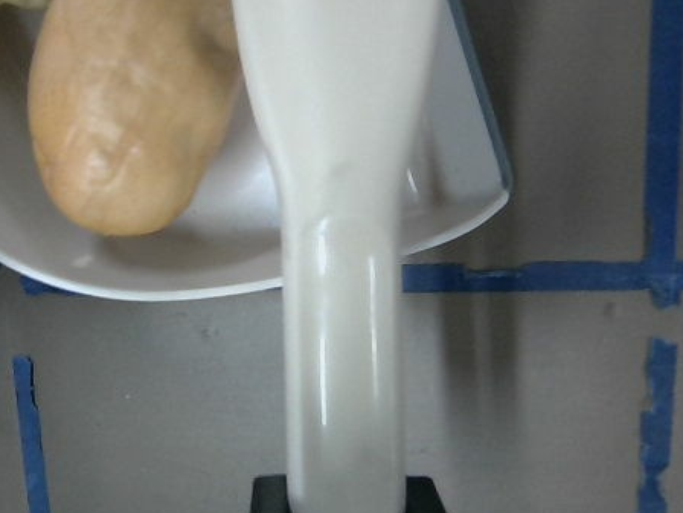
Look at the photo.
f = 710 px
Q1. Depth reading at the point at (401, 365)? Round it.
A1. Somewhere near 0.15 meters.

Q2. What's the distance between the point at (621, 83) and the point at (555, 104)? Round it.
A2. Around 0.02 meters, point to point.

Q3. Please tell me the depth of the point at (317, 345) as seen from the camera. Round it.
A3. Its depth is about 0.14 meters.

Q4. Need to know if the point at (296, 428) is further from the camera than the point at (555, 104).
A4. No

